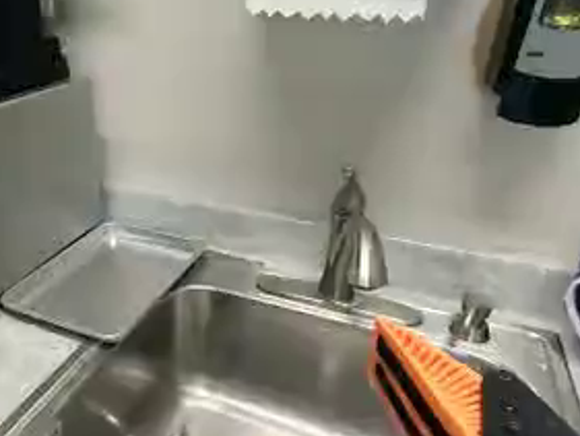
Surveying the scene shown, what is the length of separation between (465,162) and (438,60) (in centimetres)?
15.9

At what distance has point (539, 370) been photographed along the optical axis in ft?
2.481

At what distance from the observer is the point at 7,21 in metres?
0.661

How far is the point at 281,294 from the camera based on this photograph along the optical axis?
2.769 feet

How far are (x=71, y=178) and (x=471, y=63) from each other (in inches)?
25.94

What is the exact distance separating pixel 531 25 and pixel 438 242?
14.03 inches

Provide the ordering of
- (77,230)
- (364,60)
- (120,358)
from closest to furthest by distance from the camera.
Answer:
(120,358) < (364,60) < (77,230)

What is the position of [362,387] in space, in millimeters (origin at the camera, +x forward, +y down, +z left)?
(822, 267, -106)

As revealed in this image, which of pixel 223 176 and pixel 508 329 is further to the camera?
pixel 223 176

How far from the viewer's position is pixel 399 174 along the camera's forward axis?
861mm

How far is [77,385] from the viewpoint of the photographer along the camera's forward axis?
604mm

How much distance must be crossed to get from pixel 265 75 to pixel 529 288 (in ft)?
1.729

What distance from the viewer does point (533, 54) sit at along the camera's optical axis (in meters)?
0.664

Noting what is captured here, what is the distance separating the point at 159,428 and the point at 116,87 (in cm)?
62.5

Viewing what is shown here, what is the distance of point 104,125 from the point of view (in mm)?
943

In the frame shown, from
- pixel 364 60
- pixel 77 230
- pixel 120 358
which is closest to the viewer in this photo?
pixel 120 358

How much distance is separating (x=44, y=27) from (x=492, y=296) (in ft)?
2.780

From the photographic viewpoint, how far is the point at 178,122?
90.7cm

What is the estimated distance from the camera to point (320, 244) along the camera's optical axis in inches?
35.94

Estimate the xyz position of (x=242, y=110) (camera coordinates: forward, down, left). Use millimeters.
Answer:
(871, -188, 86)

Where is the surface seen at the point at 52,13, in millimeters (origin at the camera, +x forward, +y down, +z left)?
(851, -385, 440)

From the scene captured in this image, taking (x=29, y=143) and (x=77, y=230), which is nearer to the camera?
(x=29, y=143)

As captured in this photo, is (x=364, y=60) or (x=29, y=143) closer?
(x=29, y=143)
